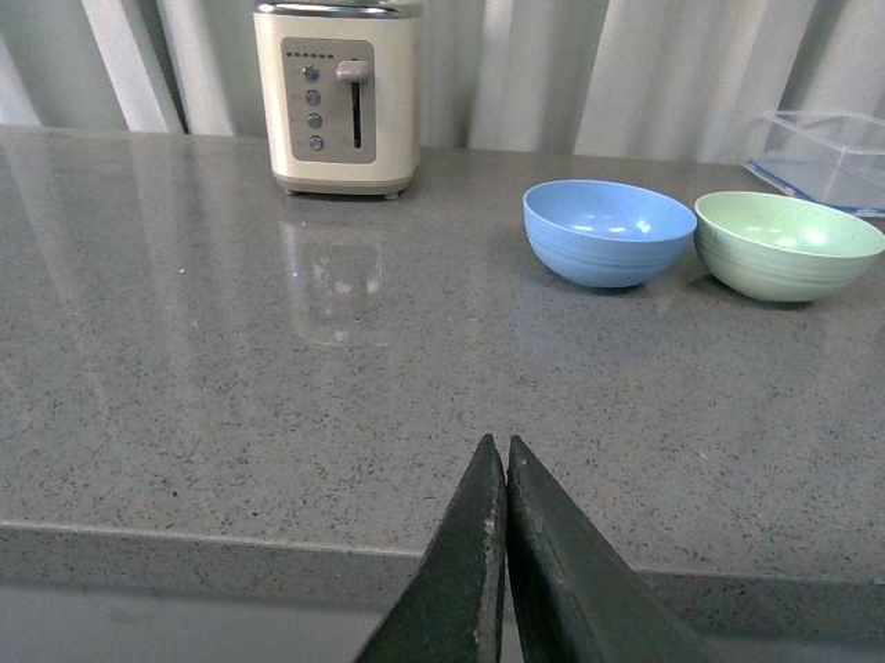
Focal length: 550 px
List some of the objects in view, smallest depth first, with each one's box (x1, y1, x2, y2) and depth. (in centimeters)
1. light green bowl: [694, 192, 885, 302], 37.6 cm
2. blue bowl: [523, 180, 697, 287], 47.6 cm
3. cream toaster: [253, 1, 422, 198], 50.2 cm
4. clear plastic container: [745, 110, 885, 217], 60.5 cm

